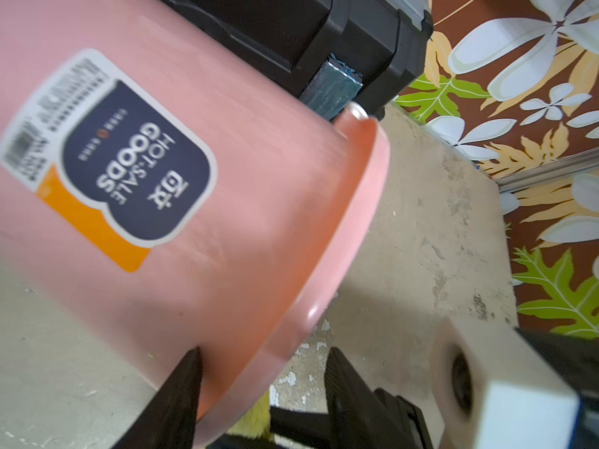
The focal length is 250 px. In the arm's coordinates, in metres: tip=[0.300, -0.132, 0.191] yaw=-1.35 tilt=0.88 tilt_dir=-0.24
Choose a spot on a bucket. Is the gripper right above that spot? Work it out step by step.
Bucket: at (260, 232)
Going straight down, the gripper lands at: (179, 325)
Offset right in the image ≈ -0.011 m, ignoring height (the point only appears right of the landing spot because of the viewpoint)
Offset up in the image ≈ 0.042 m
Image right, in the arm's axes = (cos(yaw), sin(yaw)) = (cos(-1.35), sin(-1.35)) = (0.219, -0.976)
Image up, in the arm's axes = (-sin(yaw), cos(yaw)) = (0.976, 0.219)
Move = offset right · image right + offset up · image up = -0.011 · (0.219, -0.976) + 0.042 · (0.976, 0.219) = (0.039, 0.020) m
Target = tip + move = (0.300, -0.132) + (0.039, 0.020) = (0.339, -0.112) m
Distance to move = √(0.039² + 0.020²) = 0.044 m
Lined up (within 0.02 m)? 0.044 ≥ 0.02, so no
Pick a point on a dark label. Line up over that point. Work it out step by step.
Dark label: at (138, 171)
Going straight down, the gripper lands at: (179, 325)
Offset right in the image ≈ -0.051 m
Offset up in the image ≈ 0.063 m
Image right, in the arm's axes = (cos(yaw), sin(yaw)) = (cos(-1.35), sin(-1.35)) = (0.219, -0.976)
Image up, in the arm's axes = (-sin(yaw), cos(yaw)) = (0.976, 0.219)
Move = offset right · image right + offset up · image up = -0.051 · (0.219, -0.976) + 0.063 · (0.976, 0.219) = (0.050, 0.064) m
Target = tip + move = (0.300, -0.132) + (0.050, 0.064) = (0.350, -0.068) m
Distance to move = √(0.050² + 0.064²) = 0.081 m
Lined up to begin with (within 0.02 m)? 0.081 ≥ 0.02, so no
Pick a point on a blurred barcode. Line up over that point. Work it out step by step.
Blurred barcode: at (23, 151)
Going straight down, the gripper lands at: (179, 325)
Offset right in the image ≈ -0.089 m
Offset up in the image ≈ 0.069 m
Image right, in the arm's axes = (cos(yaw), sin(yaw)) = (cos(-1.35), sin(-1.35)) = (0.219, -0.976)
Image up, in the arm's axes = (-sin(yaw), cos(yaw)) = (0.976, 0.219)
Move = offset right · image right + offset up · image up = -0.089 · (0.219, -0.976) + 0.069 · (0.976, 0.219) = (0.048, 0.102) m
Target = tip + move = (0.300, -0.132) + (0.048, 0.102) = (0.348, -0.030) m
Distance to move = √(0.048² + 0.102²) = 0.113 m
Lined up to begin with (within 0.02 m)? 0.113 ≥ 0.02, so no
